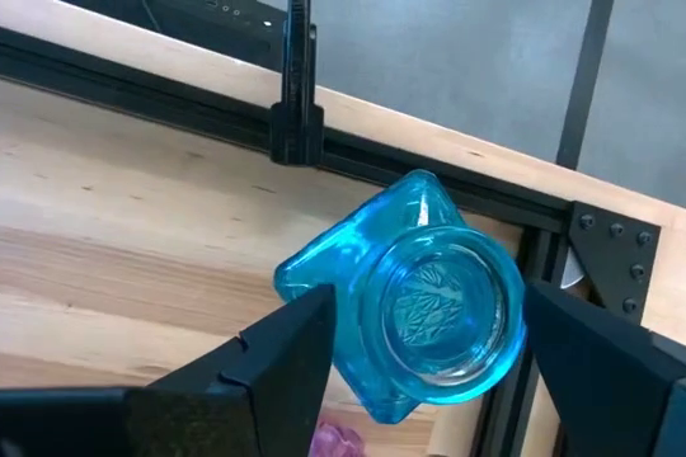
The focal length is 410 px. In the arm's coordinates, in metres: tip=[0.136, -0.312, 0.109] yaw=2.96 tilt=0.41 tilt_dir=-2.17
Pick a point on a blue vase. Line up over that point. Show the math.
Blue vase: pixel (423, 277)
Where the gripper would land: (427, 294)
Gap right in the picture: about -0.001 m
Gap up in the picture: about 0.005 m
Picture right, in the arm's axes = (cos(yaw), sin(yaw)) = (cos(2.96), sin(2.96)) = (-0.984, 0.181)
Picture up, in the arm's axes = (-sin(yaw), cos(yaw)) = (-0.181, -0.984)
Move = gap right * picture right + gap up * picture up = -0.001 * (-0.984, 0.181) + 0.005 * (-0.181, -0.984) = (0.000, -0.005) m
Goal = tip + move = (0.136, -0.312) + (0.000, -0.005) = (0.136, -0.317) m
Length of the move = sqrt(0.000^2 + (-0.005)^2) = 0.005 m
Already lined up (within 0.02 m)? 0.005 < 0.02, so yes
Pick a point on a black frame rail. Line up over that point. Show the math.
Black frame rail: pixel (562, 224)
Where the gripper would land: (427, 294)
Gap right in the picture: about 0.104 m
Gap up in the picture: about 0.023 m
Picture right, in the arm's axes = (cos(yaw), sin(yaw)) = (cos(2.96), sin(2.96)) = (-0.984, 0.181)
Picture up, in the arm's axes = (-sin(yaw), cos(yaw)) = (-0.181, -0.984)
Move = gap right * picture right + gap up * picture up = 0.104 * (-0.984, 0.181) + 0.023 * (-0.181, -0.984) = (-0.106, -0.004) m
Goal = tip + move = (0.136, -0.312) + (-0.106, -0.004) = (0.030, -0.316) m
Length of the move = sqrt((-0.106)^2 + (-0.004)^2) = 0.106 m
Already lined up (within 0.02 m)? 0.106 >= 0.02, so no
